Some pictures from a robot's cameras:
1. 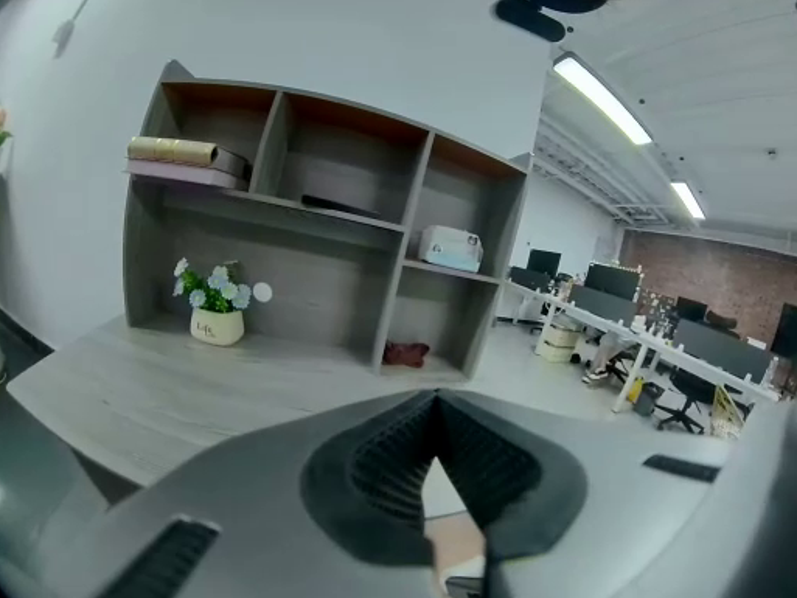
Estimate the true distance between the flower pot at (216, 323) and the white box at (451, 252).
21.2 inches
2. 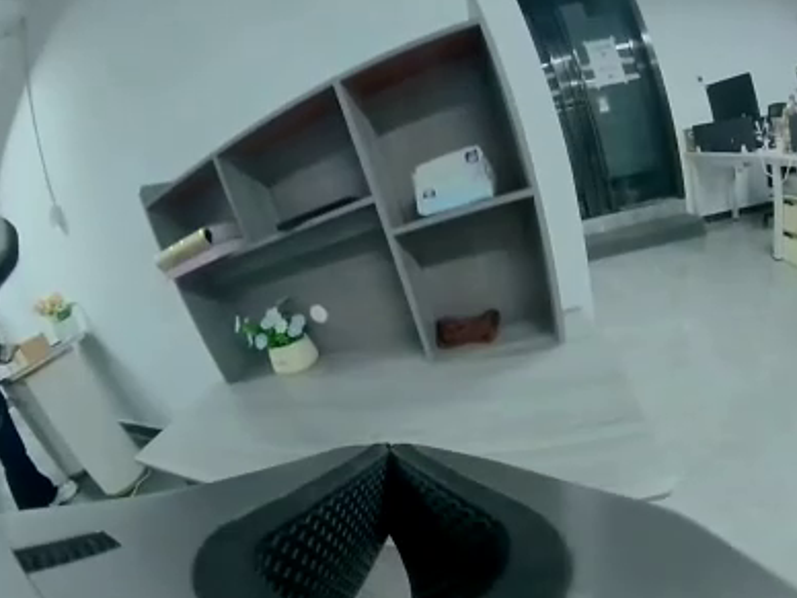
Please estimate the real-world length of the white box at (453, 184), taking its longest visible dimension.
5.4 inches
